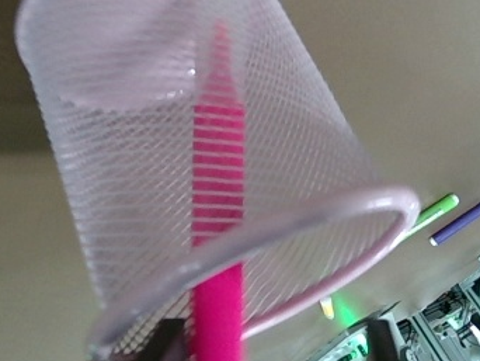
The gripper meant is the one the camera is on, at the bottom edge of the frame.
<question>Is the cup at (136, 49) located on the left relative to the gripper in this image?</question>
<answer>yes</answer>
